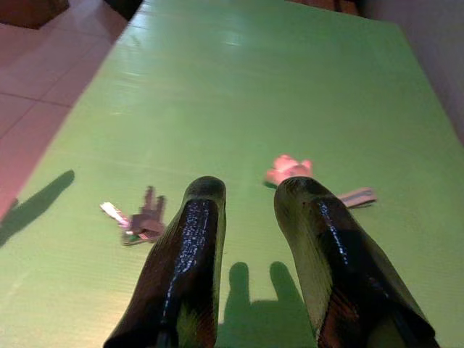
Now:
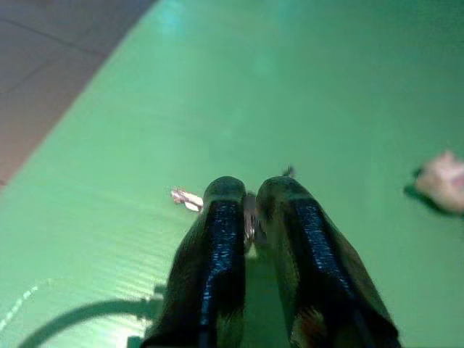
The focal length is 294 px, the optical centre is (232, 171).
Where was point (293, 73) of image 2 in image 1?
[181, 110]
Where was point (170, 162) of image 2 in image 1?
[94, 179]
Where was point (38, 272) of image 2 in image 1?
[14, 251]
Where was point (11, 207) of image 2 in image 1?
out of view
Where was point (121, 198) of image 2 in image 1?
[63, 204]
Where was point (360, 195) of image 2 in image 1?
hidden
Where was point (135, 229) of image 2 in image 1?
[72, 220]
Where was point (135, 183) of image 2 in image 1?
[71, 194]
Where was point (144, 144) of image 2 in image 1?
[77, 171]
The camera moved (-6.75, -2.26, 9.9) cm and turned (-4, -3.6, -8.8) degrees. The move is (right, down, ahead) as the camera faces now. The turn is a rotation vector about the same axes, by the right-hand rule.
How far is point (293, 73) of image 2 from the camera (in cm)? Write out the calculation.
Same point in image 1: (181, 110)
Lens distortion: small
With the camera's turn undone = (181, 110) rotated by (4, 3.6, 8.8) degrees = (211, 83)
Parallax in x = 211 - 293 = -82 px
Pixels from centre = 211 - 232 = -21 px
Depth = (focal length × move right - pixels from centre × move ahead) / parallax = (294 × (-6.75) - (-21) × 9.9) / (-82) = (-1984.5 - (-207.9)) / (-82) = -1776.6 / (-82) = 21.7 cm
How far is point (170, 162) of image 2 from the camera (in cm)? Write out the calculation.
Same point in image 1: (94, 179)
Lens distortion: small
With the camera's turn undone = (94, 179) rotated by (4, 3.6, 8.8) degrees = (117, 139)
Parallax in x = 117 - 170 = -53 px
Pixels from centre = 117 - 232 = -115 px
Depth = (focal length × move right - pixels from centre × move ahead) / parallax = (294 × (-6.75) - (-115) × 9.9) / (-53) = (-1984.5 - (-1138.5)) / (-53) = -846 / (-53) = 16.0 cm
